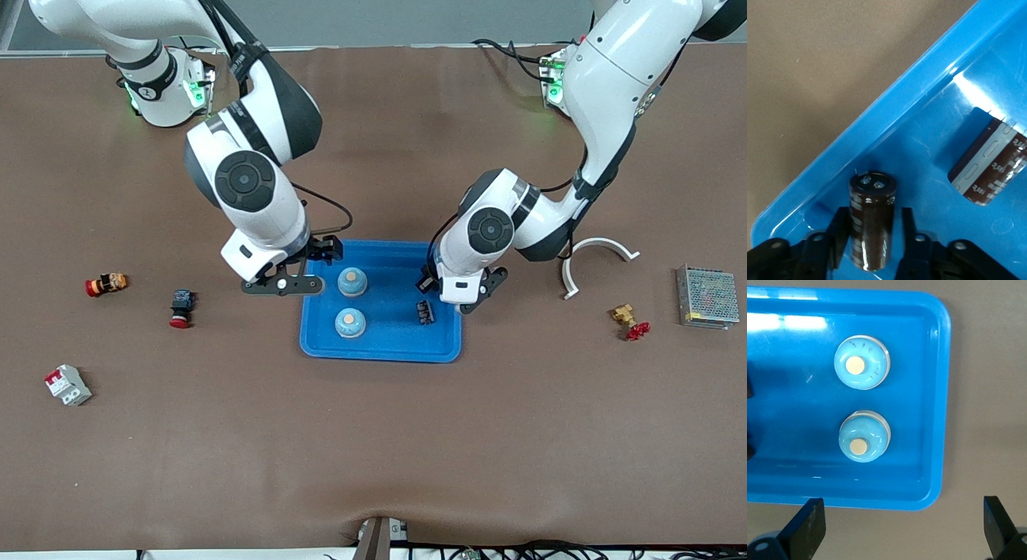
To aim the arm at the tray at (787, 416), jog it 16.2 centimetres to the left and 2.1 centimetres up.
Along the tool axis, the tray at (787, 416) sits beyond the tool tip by 19.1 centimetres.
